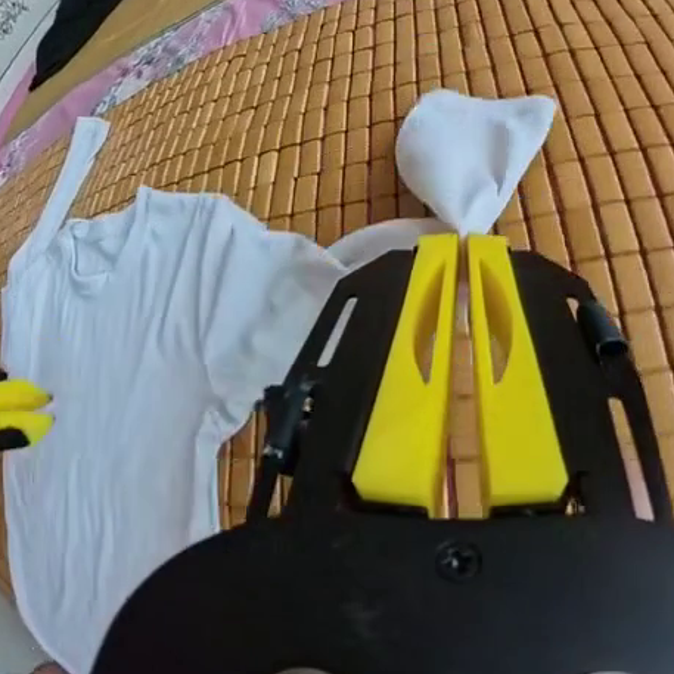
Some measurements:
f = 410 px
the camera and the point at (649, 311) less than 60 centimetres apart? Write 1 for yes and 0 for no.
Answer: 1
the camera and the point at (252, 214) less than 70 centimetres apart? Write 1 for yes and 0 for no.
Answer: 1
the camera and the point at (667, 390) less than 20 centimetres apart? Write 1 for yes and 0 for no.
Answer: 0
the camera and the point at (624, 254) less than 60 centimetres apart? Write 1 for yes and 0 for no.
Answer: 1
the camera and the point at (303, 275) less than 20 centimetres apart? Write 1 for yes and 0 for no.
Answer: 0
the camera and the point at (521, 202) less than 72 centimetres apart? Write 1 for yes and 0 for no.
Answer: 1
